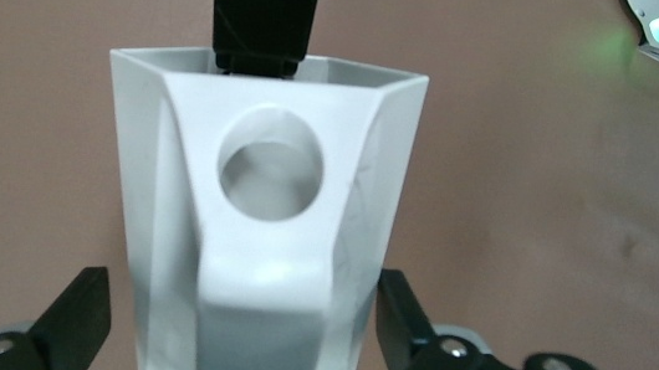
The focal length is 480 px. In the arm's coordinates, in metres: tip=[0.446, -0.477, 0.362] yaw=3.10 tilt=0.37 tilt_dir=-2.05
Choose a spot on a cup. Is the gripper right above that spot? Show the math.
Cup: pixel (261, 239)
Spot straight below the gripper: (242, 300)
Gap right in the image ≈ -0.002 m
Gap up in the image ≈ 0.020 m
Image right, in the arm's axes = (cos(yaw), sin(yaw)) = (cos(3.10), sin(3.10)) = (-0.999, 0.042)
Image up, in the arm's axes = (-sin(yaw), cos(yaw)) = (-0.042, -0.999)
Move = gap right · image right + gap up · image up = -0.002 · (-0.999, 0.042) + 0.020 · (-0.042, -0.999) = (0.001, -0.020) m
Target = tip + move = (0.446, -0.477) + (0.001, -0.020) = (0.447, -0.497) m
Distance to move = √(0.001² + (-0.020)²) = 0.02002 m
Lined up (within 0.02 m)? 0.02002 ≥ 0.02, so no
